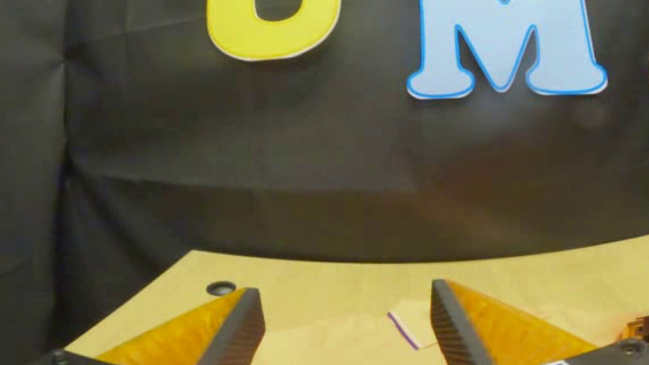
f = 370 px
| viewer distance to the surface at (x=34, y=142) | 31in |
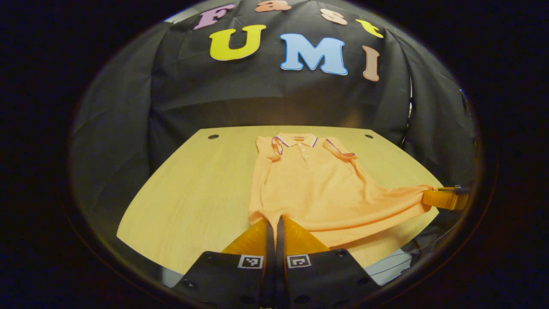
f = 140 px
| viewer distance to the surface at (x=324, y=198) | 11in |
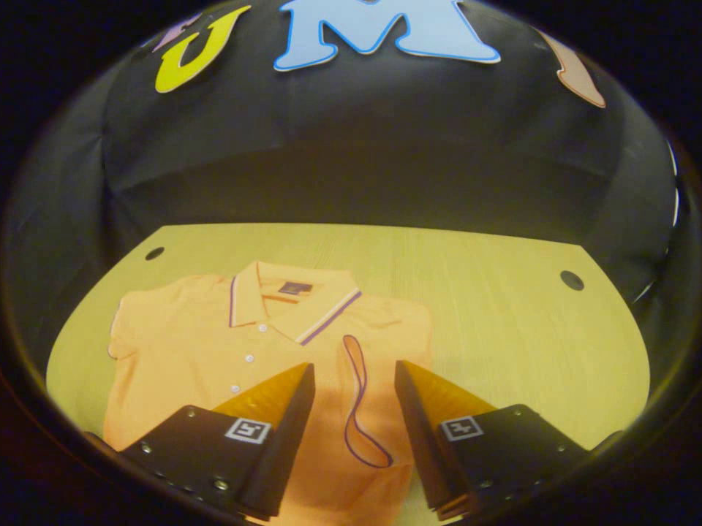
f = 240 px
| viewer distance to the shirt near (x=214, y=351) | 8in |
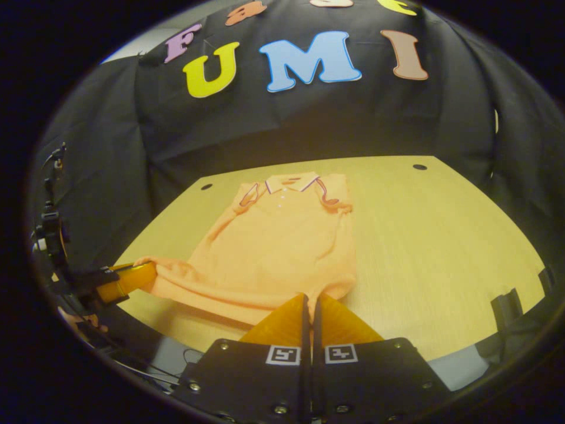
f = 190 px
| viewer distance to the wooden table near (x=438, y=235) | 11in |
